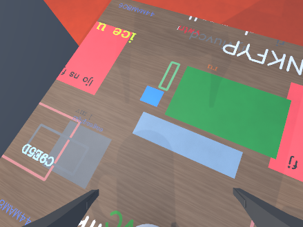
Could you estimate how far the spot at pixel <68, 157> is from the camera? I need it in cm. 26.9 centimeters
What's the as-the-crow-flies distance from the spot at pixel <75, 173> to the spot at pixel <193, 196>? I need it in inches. 6.4 inches
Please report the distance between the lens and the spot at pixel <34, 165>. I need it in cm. 27.3 centimeters
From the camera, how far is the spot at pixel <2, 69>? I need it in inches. 20.0 inches
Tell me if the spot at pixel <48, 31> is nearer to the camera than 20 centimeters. no
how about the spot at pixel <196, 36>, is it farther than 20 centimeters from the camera yes
